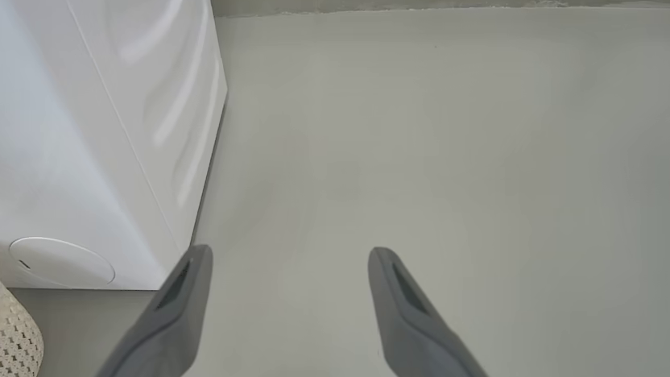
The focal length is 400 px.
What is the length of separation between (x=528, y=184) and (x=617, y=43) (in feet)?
1.491

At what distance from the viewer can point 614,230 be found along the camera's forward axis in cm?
51.0

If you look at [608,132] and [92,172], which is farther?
[608,132]

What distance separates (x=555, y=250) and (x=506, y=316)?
0.113 meters

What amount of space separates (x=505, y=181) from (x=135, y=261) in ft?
1.533

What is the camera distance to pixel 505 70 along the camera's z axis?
745 millimetres

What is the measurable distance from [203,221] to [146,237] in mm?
157

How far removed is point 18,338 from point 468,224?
19.75 inches

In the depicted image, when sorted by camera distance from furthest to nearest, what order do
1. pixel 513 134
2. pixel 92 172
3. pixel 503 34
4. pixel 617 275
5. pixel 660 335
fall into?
pixel 503 34
pixel 513 134
pixel 617 275
pixel 660 335
pixel 92 172

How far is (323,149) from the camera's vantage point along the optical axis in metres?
0.604

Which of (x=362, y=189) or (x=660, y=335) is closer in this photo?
(x=660, y=335)

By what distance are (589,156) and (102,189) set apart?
613mm

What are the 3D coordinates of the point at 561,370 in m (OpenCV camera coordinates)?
(0.210, 0.170, 0.398)

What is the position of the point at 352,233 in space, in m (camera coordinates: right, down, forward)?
(0.020, 0.055, 0.498)

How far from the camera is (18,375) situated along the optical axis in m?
0.332

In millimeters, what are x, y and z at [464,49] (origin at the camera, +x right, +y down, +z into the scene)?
(241, -263, 795)

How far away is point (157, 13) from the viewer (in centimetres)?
36.6

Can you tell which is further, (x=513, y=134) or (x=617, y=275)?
(x=513, y=134)

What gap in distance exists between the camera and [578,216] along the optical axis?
0.524 m

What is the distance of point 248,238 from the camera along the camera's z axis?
0.490 m

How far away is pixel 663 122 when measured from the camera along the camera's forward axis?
65.1 cm

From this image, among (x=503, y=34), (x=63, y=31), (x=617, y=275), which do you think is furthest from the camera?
(x=503, y=34)

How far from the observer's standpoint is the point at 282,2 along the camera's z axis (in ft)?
2.893
